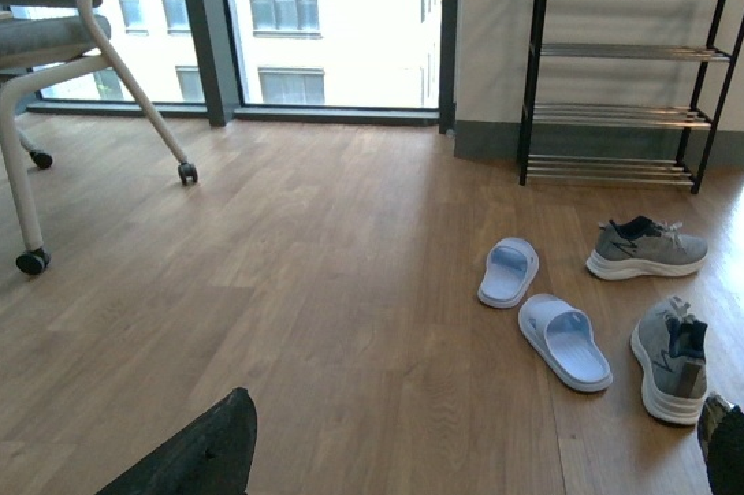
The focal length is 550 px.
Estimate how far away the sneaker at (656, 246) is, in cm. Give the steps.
Real size ≈ 23.5 cm
Endpoints: (594, 250), (706, 243)
Size in the image = √((706 − 594)² + (250 − 243)²) = 112 px
Distance = focal length × real size / size in the image = 550 × 23.5 / 112 = 115.4 cm
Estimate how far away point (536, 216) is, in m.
1.35
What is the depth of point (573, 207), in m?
1.40
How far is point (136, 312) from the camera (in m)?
1.02
